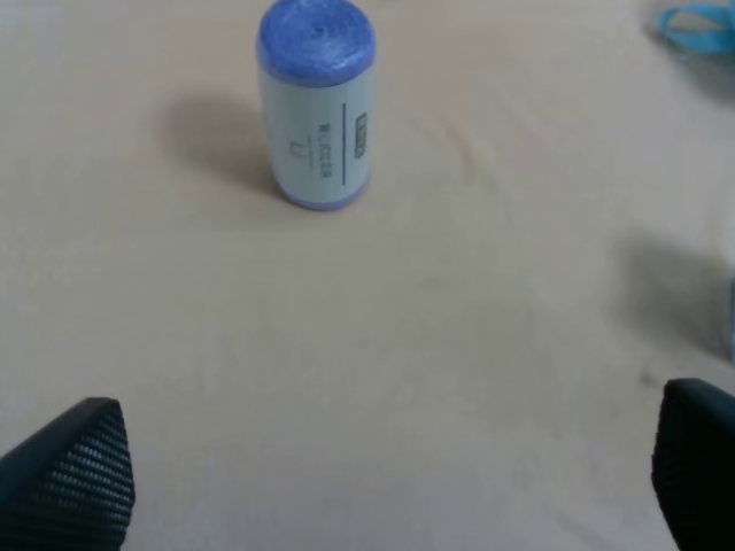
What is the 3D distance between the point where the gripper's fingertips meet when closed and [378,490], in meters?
0.25

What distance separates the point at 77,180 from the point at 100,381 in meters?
0.14

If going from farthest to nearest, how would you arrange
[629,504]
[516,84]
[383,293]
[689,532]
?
1. [516,84]
2. [383,293]
3. [629,504]
4. [689,532]

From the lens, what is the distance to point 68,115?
1.551 feet

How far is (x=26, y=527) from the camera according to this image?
0.09 meters

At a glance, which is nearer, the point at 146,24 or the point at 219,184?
the point at 219,184

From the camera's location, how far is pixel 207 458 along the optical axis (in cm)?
35.6

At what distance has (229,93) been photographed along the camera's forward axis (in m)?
0.49

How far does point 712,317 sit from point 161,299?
32.4 cm

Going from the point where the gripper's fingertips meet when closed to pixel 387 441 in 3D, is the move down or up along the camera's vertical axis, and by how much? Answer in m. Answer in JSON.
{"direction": "down", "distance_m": 0.058}

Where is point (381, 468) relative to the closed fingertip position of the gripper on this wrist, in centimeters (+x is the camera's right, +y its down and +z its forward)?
(0.2, 7.0, 23.9)

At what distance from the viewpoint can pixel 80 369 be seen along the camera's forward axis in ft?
1.24

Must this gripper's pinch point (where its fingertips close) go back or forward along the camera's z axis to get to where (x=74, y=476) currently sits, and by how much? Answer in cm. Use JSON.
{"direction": "back", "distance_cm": 2.1}

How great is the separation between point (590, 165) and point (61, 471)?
442mm

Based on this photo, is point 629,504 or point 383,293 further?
point 383,293

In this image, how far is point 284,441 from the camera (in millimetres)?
364

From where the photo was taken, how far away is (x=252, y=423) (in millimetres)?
368

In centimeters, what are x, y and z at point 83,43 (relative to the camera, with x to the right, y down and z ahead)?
(-20.8, -16.9, 51.1)

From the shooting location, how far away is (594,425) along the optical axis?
38.0 cm

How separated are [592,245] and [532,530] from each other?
0.605ft

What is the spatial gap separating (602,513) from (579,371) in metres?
0.08

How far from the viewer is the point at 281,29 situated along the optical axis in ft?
1.16

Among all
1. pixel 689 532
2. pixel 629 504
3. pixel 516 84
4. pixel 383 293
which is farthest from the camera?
pixel 516 84

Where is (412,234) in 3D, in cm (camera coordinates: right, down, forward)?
(2.6, -2.7, 44.0)

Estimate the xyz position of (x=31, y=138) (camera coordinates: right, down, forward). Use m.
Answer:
(-0.221, -0.090, 0.460)

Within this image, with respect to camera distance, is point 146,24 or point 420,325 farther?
point 146,24

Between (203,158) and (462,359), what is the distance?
21.4 centimetres
